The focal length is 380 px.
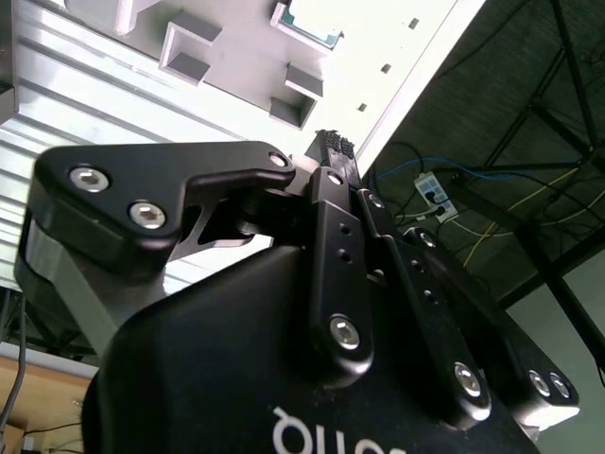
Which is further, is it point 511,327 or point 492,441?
point 511,327

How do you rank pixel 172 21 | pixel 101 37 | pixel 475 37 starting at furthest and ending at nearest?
1. pixel 475 37
2. pixel 101 37
3. pixel 172 21

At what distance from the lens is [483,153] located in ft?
4.132

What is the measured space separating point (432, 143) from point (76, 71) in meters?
1.121

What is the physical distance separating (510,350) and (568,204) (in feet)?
5.220

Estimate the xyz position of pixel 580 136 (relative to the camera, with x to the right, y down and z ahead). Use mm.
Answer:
(908, -288, 1199)

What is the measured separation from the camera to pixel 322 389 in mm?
68

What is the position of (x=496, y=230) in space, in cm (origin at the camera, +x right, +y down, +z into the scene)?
(76.9, 1.8, 146.1)

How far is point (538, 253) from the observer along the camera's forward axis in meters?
1.277

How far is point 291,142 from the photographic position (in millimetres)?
375

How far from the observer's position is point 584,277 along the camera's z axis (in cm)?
114.6

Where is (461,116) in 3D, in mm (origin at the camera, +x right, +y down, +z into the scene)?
(511, -345, 1182)

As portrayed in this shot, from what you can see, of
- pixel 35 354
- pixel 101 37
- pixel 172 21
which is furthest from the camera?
pixel 35 354

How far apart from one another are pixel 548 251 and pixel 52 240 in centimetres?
179.2

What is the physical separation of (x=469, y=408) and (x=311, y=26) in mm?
289

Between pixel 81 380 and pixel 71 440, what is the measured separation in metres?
0.348

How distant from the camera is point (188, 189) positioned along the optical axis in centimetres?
9.3

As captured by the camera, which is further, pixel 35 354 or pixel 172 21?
pixel 35 354

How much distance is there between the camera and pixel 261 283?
81 mm

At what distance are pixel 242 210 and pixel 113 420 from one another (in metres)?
0.074

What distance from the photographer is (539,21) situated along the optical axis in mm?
1008

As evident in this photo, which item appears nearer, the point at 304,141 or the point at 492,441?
the point at 492,441

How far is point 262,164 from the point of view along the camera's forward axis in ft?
0.379
